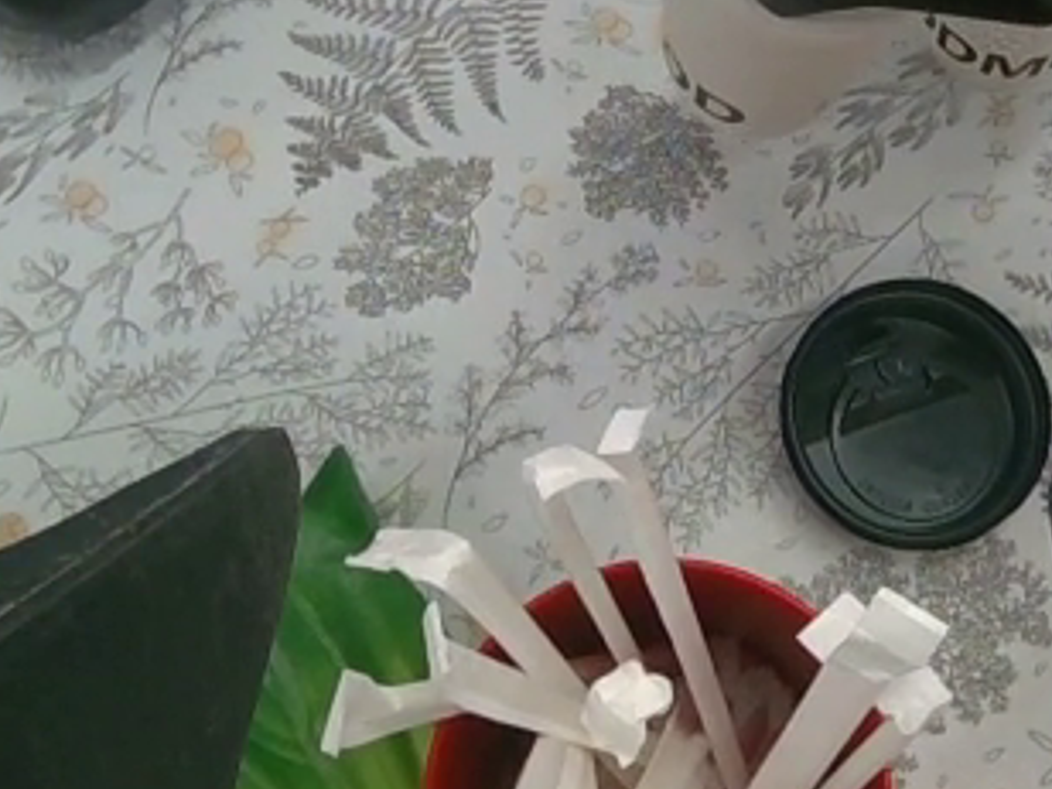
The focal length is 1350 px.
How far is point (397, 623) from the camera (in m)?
0.40
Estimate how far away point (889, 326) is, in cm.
47.2
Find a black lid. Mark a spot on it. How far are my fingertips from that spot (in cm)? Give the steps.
Where the fingertips would meet: at (674, 468), depth ≈ 14.9 cm
Black lid: at (913, 394), depth ≈ 46.4 cm
Forward = object depth − fingertip depth = 46.4 − 14.9 = 31.5 cm
Right of the fingertips ≈ 8.0 cm
Down from the fingertips ≈ 1.2 cm
Total distance = √(forward² + right² + down²) = √(31.5² + 8.0² + 1.2²) = 32.5 cm
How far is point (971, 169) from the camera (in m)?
0.51
